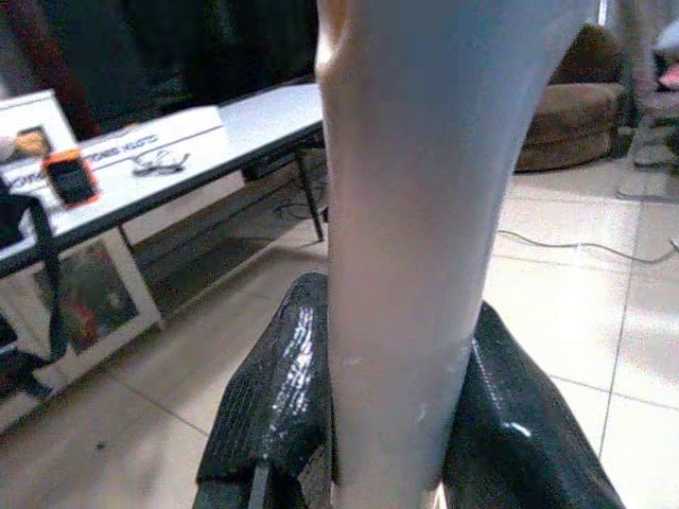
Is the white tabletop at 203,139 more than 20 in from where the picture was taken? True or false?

true

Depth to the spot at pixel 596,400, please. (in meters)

Looks like 0.897 m.

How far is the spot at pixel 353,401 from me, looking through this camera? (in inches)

It's roughly 2.5 in from the lens.

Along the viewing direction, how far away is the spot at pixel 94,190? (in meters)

Approximately 0.703 m.

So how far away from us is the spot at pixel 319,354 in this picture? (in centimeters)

Roughly 6.5 cm from the viewpoint.

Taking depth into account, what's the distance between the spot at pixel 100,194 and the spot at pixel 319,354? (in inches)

Around 30.5 in.

